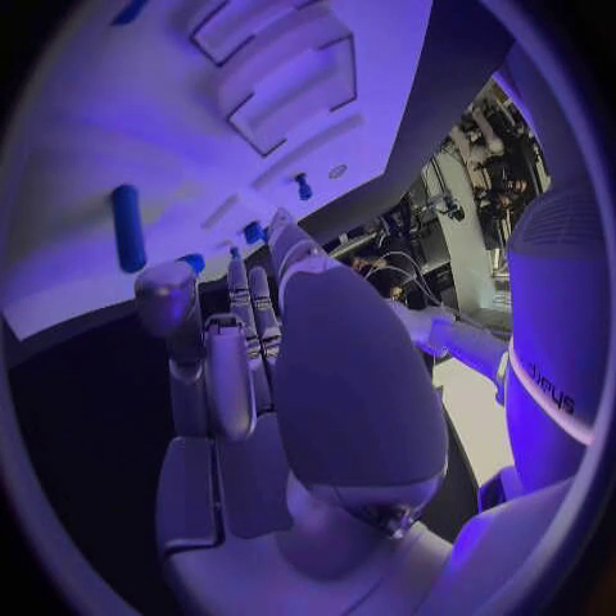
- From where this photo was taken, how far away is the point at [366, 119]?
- 11.1 centimeters
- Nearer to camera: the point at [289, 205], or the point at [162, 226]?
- the point at [162, 226]
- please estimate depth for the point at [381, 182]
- 28.5 centimeters
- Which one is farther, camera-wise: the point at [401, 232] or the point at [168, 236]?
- the point at [401, 232]
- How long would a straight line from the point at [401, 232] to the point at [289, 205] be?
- 59.3 centimeters
